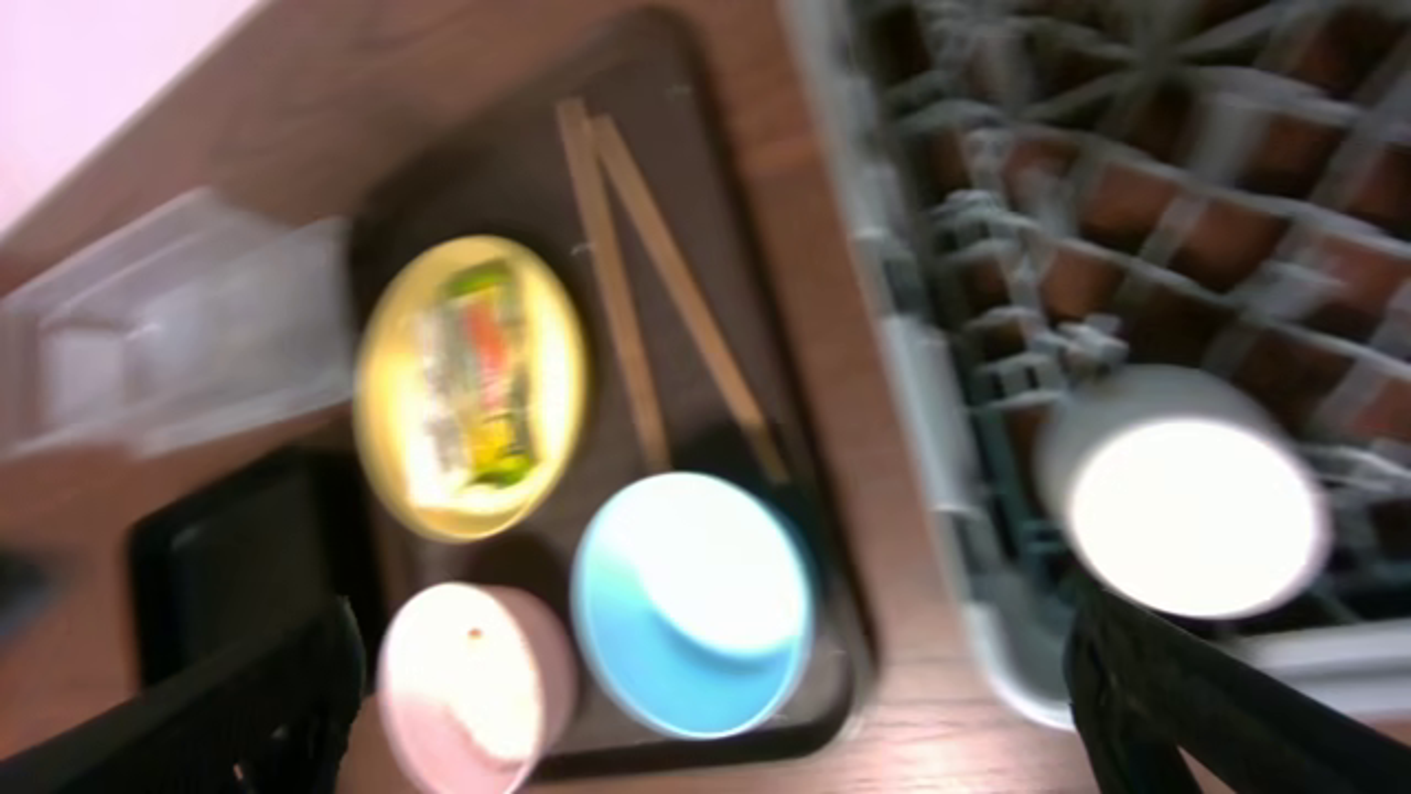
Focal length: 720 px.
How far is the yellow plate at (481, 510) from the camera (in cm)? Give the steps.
True span: about 18.5 cm
Edges: (469, 239), (469, 539)
Apparent span = 539 - 239 = 300 px
Depth = focal length * true span / apparent span = 720 * 18.5 / 300 = 44.4 cm
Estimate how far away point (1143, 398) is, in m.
0.24
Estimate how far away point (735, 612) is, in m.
0.36
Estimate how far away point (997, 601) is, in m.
0.23
